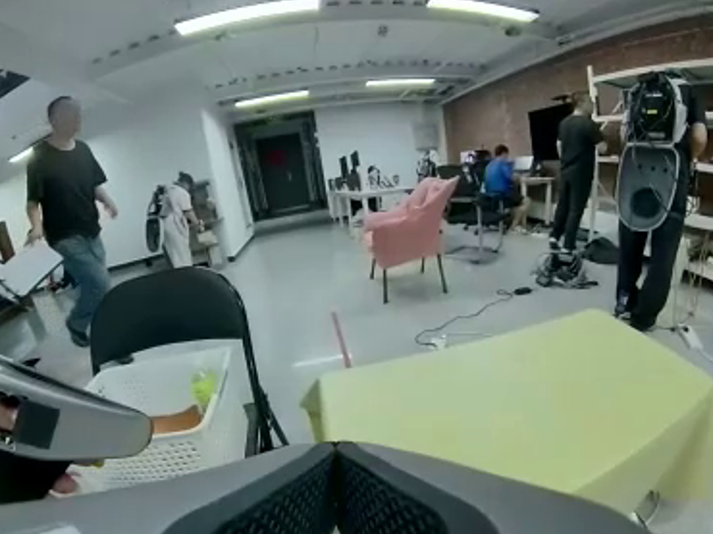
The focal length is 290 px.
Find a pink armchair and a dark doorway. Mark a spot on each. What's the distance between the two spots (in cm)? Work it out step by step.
Pink armchair: at (399, 236), depth ~ 201.4 cm
Dark doorway: at (280, 153), depth ~ 524.6 cm
Offset across the image ~ 284.6 cm
Depth offset = 524.6 - 201.4 = 323.2 cm
Total distance = sqrt(offset across the image**2 + depth offset**2) = sqrt(284.6**2 + 323.2**2) = 430.6 cm
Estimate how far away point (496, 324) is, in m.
1.651
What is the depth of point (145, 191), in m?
3.736
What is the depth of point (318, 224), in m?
5.546
